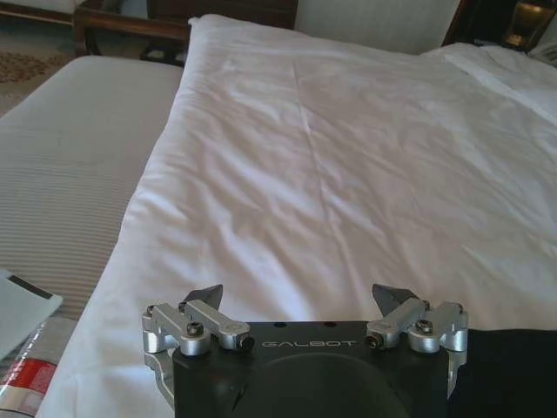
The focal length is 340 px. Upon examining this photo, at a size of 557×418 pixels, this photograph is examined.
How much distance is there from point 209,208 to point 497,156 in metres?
0.70

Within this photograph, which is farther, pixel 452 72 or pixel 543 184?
pixel 452 72

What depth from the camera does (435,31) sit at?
3.32m

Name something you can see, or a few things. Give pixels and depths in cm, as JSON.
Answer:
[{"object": "clothes", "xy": [509, 370], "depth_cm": 35.8}]

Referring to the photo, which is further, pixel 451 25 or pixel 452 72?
pixel 451 25

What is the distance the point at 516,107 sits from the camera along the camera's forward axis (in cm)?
109.7

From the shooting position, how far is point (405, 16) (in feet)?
10.55

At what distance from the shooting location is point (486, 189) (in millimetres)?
695

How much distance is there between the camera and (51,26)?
2.78 meters

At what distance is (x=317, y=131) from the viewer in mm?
746

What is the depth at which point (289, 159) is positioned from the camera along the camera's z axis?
0.63 meters

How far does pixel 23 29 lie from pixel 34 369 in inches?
131.32

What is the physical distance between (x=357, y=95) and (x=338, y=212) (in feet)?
1.83

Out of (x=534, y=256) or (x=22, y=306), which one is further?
(x=534, y=256)

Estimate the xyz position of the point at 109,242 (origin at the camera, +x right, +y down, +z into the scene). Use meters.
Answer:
(-0.326, 0.057, 0.651)

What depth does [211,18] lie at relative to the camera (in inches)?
55.77

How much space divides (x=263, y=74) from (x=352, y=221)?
63.0cm

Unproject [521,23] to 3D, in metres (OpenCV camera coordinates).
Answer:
(1.513, -1.181, 2.135)
